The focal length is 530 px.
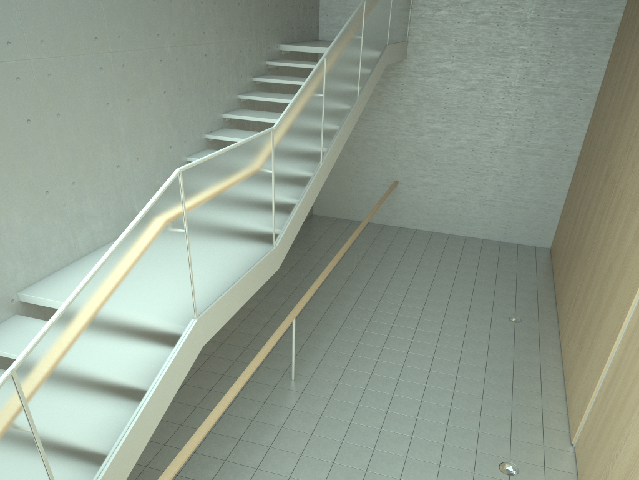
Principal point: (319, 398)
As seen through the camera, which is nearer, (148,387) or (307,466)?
(148,387)

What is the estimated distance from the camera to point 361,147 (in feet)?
32.7

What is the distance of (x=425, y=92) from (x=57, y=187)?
719 centimetres

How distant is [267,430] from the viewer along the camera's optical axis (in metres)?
5.37

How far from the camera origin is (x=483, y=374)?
6382mm

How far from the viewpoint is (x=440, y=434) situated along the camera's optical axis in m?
5.45

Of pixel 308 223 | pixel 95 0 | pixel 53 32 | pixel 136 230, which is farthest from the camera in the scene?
pixel 308 223

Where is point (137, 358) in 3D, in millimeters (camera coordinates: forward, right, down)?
(3195, -1096, -244)

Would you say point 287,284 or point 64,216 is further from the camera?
point 287,284

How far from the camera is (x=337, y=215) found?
1083cm

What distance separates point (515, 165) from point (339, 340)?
5257mm

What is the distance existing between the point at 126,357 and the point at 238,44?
5467 mm

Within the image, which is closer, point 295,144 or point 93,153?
point 93,153

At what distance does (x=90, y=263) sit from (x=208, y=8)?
3400 mm

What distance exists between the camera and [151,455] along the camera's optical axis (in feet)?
16.4

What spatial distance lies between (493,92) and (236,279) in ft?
23.3

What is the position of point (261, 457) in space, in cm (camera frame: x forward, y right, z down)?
(506, -56, 56)

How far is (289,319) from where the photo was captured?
216 inches

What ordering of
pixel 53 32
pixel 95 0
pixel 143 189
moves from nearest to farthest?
pixel 53 32 → pixel 95 0 → pixel 143 189

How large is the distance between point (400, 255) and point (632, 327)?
542 cm

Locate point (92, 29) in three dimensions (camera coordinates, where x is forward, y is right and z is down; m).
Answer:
(4.31, -1.85, -3.00)

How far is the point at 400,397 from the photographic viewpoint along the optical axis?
593cm

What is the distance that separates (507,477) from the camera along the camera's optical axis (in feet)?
16.3
